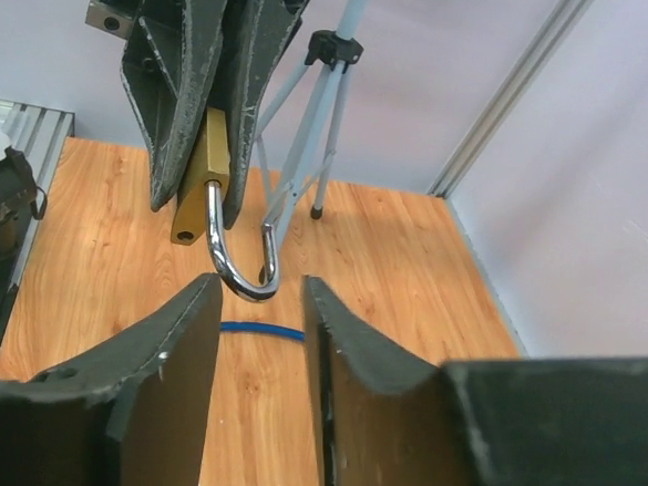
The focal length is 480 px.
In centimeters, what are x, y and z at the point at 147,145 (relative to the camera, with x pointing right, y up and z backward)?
(-6.4, 3.5, -16.6)

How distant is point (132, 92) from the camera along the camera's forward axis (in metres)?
0.176

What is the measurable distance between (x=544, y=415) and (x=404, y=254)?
2.634ft

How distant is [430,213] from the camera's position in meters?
0.940

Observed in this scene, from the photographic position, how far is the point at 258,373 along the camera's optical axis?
0.572m

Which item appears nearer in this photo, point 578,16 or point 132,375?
point 132,375

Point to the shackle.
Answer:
(243, 258)

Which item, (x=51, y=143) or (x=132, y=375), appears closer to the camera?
(x=132, y=375)

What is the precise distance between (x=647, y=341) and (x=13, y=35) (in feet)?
3.124

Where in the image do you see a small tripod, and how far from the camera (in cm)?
(315, 134), 56.9 cm

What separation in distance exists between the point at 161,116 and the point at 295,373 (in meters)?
0.469

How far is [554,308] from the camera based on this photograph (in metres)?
0.753

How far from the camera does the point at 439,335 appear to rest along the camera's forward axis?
727 millimetres

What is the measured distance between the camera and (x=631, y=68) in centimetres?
68.4

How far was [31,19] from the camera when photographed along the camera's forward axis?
2.079ft

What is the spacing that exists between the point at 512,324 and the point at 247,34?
2.497 ft

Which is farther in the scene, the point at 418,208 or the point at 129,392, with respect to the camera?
the point at 418,208

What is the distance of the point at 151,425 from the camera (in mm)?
77

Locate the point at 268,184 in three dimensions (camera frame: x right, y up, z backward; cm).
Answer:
(-9.6, 10.1, -80.8)
